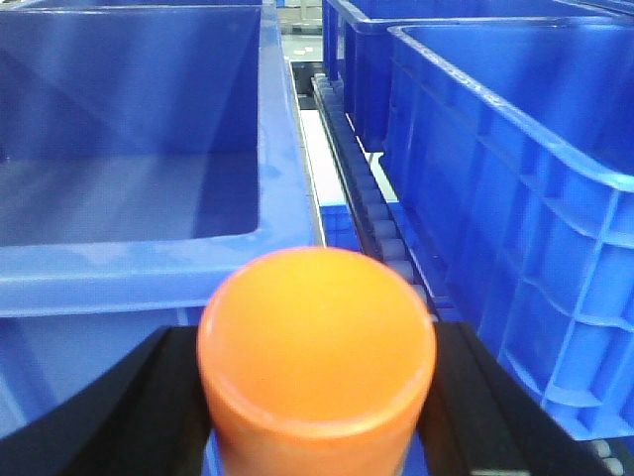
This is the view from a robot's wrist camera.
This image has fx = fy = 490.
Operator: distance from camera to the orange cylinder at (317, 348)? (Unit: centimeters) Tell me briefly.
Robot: 8.8 cm, roughly.
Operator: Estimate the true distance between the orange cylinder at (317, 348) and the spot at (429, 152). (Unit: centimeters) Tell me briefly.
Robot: 35.8 cm
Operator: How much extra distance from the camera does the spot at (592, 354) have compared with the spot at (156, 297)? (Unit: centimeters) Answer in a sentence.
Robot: It's 10.7 cm farther away.
